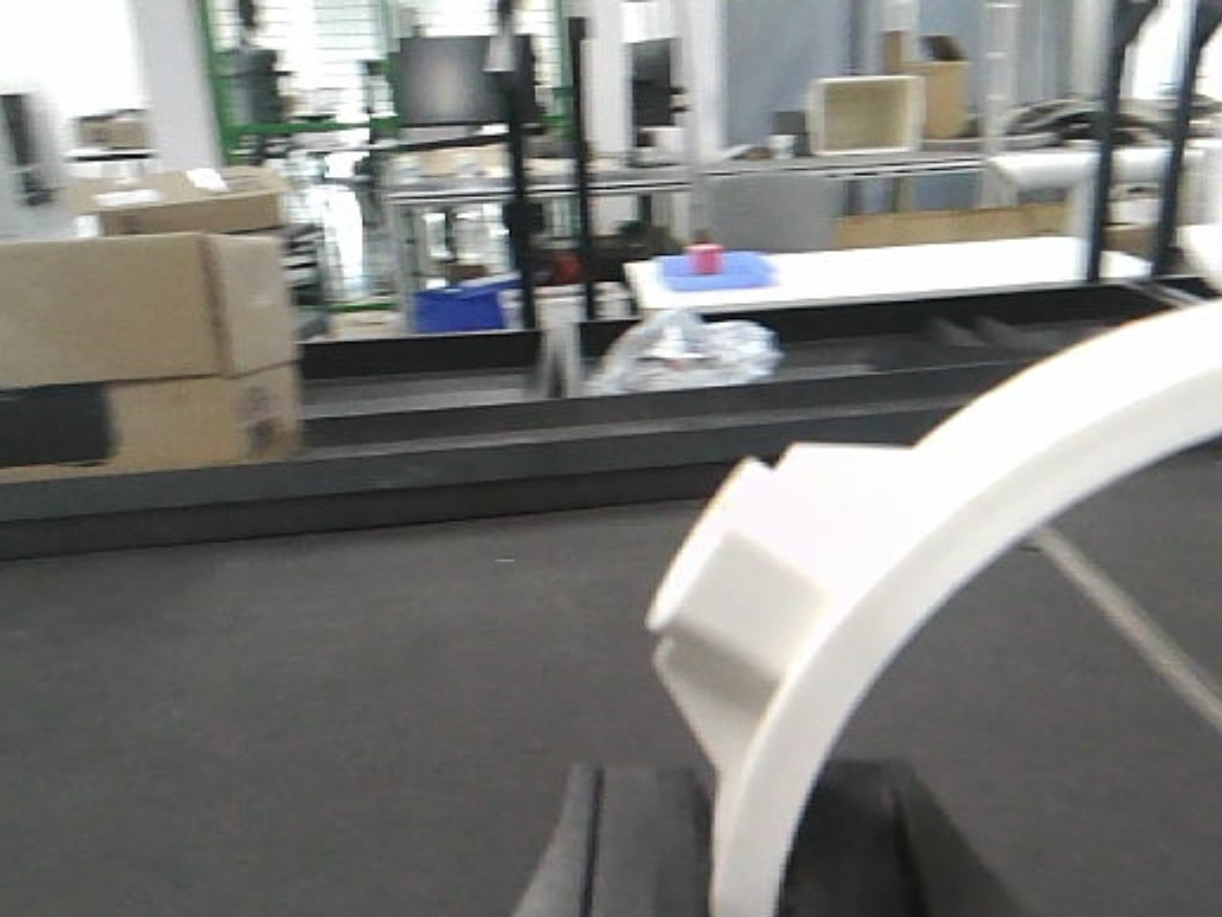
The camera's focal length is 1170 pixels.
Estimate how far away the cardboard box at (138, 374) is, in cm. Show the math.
Real size ≈ 22.2 cm
Endpoints: (132, 237), (143, 471)
Size in the image = √((143 − 132)² + (471 − 237)²) = 234 px
Depth = focal length × real size ÷ size in the image = 1170 × 22.2 ÷ 234 = 111.0 cm
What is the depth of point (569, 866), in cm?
9.3
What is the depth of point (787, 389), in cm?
147.4
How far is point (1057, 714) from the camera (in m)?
0.815
